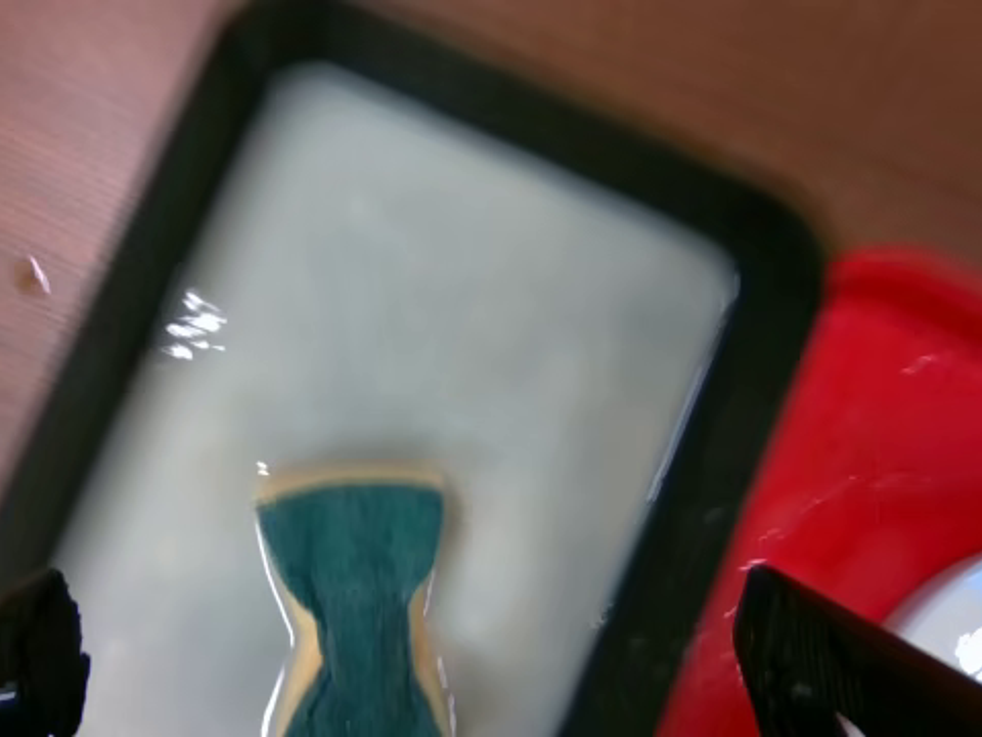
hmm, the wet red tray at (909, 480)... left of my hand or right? From what I can see, right.
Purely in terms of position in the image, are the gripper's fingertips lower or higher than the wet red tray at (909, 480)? In the image, the gripper's fingertips appear lower than the wet red tray at (909, 480).
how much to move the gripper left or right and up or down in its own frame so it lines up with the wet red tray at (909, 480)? It's 6.8 inches to the right and 2.4 inches down in the gripper's frame.
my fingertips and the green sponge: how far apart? approx 3.5 inches
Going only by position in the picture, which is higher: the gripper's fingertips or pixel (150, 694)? The gripper's fingertips are higher in the picture.
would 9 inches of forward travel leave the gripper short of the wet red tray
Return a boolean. False
